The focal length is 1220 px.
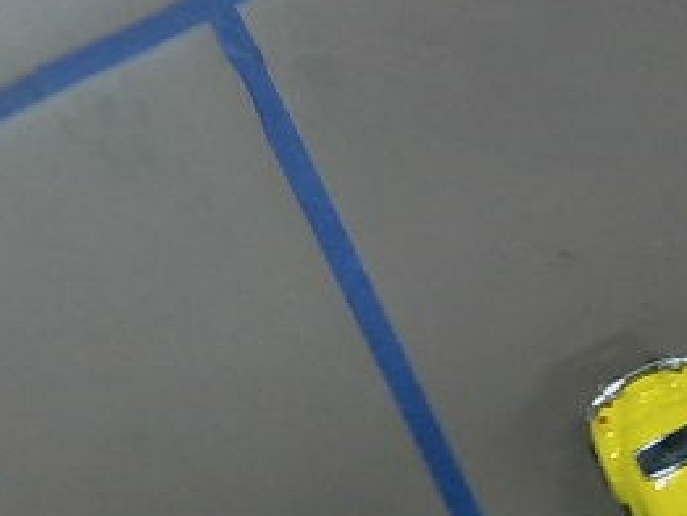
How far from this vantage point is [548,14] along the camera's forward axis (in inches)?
15.34

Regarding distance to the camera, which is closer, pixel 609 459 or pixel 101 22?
pixel 609 459

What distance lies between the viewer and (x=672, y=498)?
0.364m

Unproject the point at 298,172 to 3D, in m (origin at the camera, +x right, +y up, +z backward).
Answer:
(-0.014, 0.028, -0.403)

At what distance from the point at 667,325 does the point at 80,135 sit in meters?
0.202

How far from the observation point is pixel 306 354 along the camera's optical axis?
0.409 meters

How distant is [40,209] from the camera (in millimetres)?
414

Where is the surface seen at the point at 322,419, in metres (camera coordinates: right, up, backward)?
(-0.007, -0.054, -0.410)

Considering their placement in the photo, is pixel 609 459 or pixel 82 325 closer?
pixel 609 459

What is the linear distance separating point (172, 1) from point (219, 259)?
85 mm

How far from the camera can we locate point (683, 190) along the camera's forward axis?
1.281 ft

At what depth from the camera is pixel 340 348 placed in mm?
408

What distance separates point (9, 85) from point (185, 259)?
0.080m

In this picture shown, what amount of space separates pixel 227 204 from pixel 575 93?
0.119 m

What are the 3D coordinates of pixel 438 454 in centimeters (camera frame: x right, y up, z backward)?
(3.2, -6.6, -40.8)

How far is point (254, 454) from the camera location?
414 mm

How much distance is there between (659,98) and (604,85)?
1.8 centimetres

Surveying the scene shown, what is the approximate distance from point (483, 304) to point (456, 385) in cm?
2.9

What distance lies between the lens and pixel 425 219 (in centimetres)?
40.0

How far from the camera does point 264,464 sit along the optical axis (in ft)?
1.358
